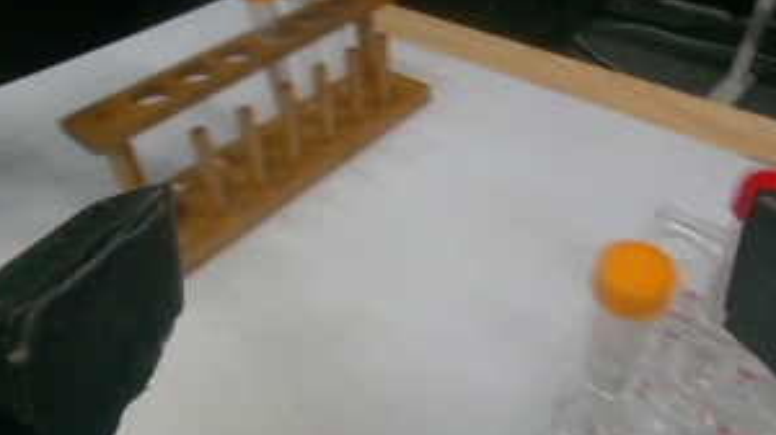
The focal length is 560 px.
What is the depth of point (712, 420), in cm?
17.2
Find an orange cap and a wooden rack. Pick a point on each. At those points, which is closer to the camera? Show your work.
Orange cap: pixel (635, 273), depth ≈ 15.2 cm
Wooden rack: pixel (244, 177), depth ≈ 36.1 cm
Compare the depths: 15.2 < 36.1
Closer: orange cap
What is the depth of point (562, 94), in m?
0.493
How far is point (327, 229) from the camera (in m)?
0.343
